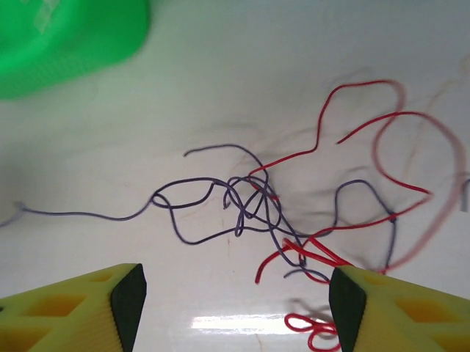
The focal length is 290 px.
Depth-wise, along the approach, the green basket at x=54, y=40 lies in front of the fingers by 0.104 m.
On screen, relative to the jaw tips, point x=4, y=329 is lower.
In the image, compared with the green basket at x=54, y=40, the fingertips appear lower.
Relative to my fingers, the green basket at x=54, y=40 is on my left.
